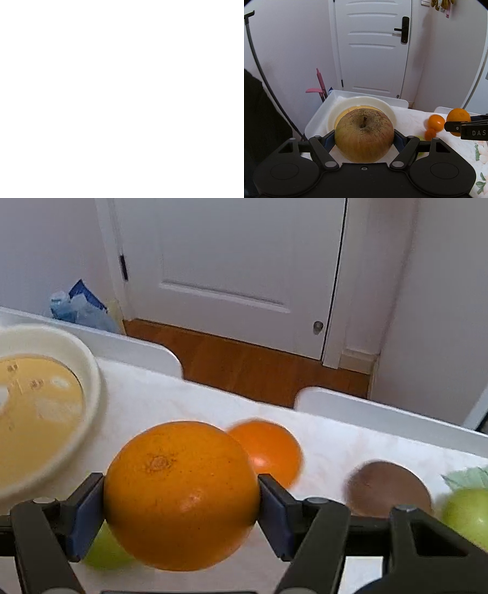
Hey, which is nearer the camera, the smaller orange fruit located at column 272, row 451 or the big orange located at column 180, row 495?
The big orange
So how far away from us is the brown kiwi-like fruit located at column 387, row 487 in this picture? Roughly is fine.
Approx. 26 centimetres
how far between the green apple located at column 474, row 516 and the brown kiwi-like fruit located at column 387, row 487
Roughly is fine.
Approx. 7 centimetres
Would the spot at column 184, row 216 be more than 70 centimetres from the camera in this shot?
Yes
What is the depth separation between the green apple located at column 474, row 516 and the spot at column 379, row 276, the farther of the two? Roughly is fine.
Approx. 90 centimetres
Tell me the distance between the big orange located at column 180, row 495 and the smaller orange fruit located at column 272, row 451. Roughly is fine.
Approx. 16 centimetres
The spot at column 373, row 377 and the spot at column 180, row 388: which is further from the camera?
The spot at column 373, row 377
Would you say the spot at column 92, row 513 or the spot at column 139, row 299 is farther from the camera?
The spot at column 139, row 299
